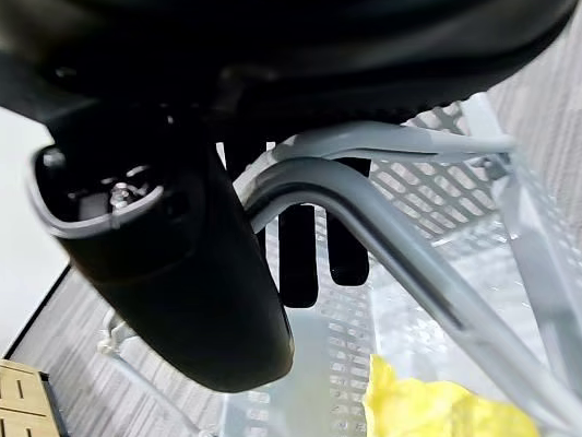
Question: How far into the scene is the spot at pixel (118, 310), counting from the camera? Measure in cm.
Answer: Approx. 6.3cm.

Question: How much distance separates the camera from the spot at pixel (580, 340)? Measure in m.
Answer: Approx. 0.159m.

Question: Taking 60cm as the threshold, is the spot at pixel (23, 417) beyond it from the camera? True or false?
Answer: True.

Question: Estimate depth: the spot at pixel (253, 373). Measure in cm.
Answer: Approx. 8.1cm.

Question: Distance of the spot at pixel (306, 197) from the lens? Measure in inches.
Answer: Approx. 3.3in.

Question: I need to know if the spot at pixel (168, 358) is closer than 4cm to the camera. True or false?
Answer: False.

